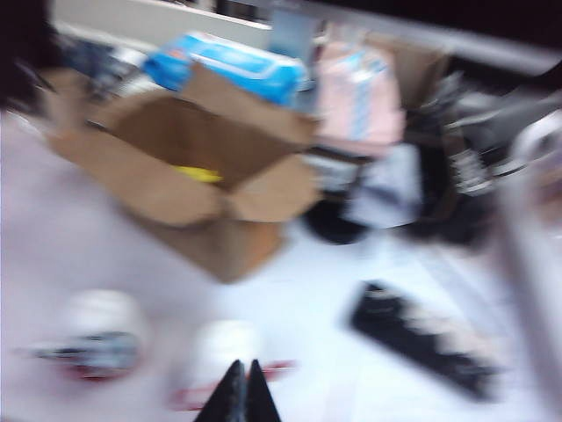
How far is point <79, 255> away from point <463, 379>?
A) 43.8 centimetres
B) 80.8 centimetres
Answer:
A) 43.8 centimetres
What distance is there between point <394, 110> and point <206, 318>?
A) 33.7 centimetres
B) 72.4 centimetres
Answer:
A) 33.7 centimetres
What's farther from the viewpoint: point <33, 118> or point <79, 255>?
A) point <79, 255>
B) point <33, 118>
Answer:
B) point <33, 118>
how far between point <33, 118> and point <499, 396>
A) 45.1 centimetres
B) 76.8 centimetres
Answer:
B) 76.8 centimetres
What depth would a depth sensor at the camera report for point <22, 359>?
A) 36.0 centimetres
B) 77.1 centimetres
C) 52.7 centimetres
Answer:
A) 36.0 centimetres
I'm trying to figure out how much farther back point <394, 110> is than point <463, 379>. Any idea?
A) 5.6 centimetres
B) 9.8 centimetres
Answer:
B) 9.8 centimetres
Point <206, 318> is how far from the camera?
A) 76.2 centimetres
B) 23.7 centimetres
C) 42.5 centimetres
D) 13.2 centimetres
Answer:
C) 42.5 centimetres
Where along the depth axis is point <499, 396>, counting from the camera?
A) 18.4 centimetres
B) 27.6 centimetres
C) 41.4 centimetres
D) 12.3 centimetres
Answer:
C) 41.4 centimetres
